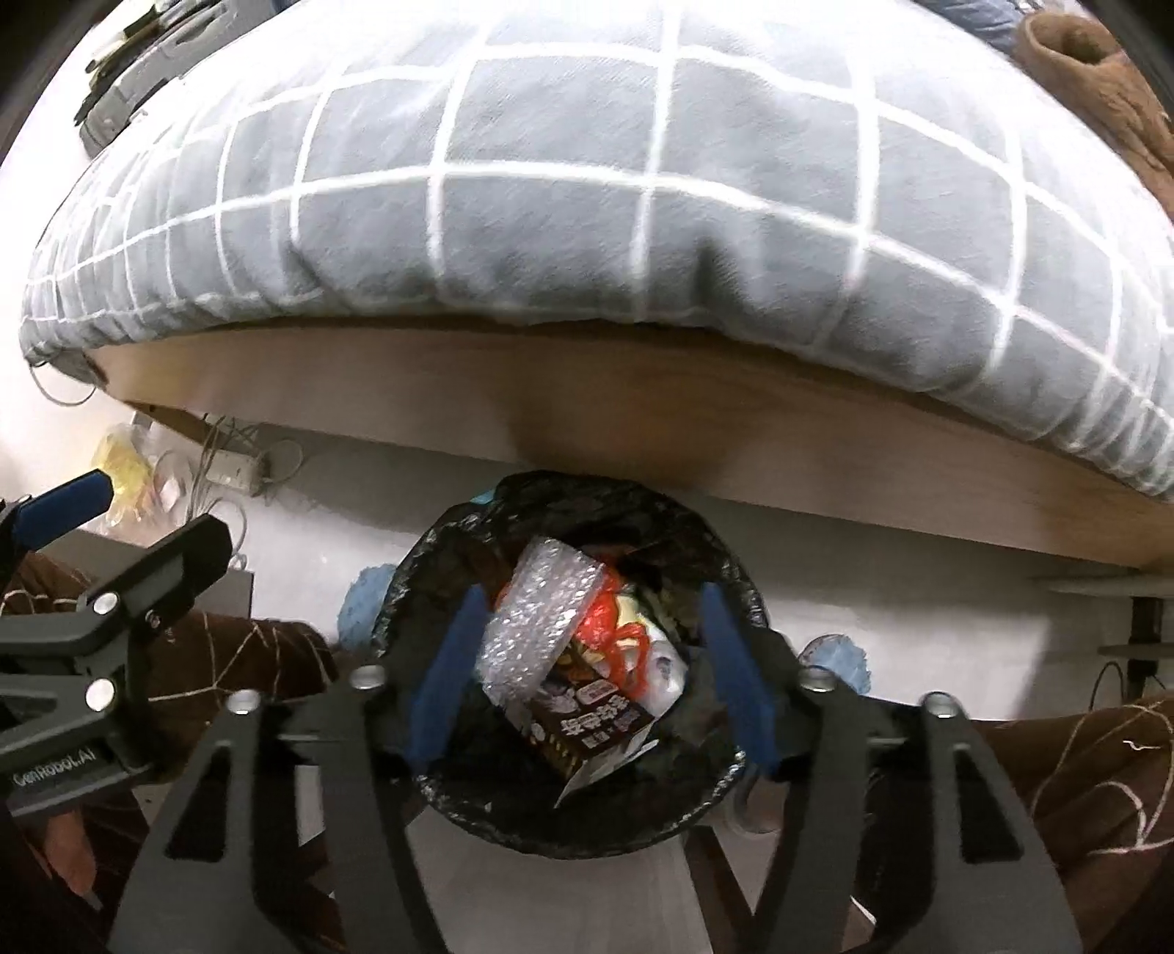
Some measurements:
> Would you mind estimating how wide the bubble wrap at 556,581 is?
6.5 centimeters
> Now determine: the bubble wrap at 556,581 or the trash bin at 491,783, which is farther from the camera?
the bubble wrap
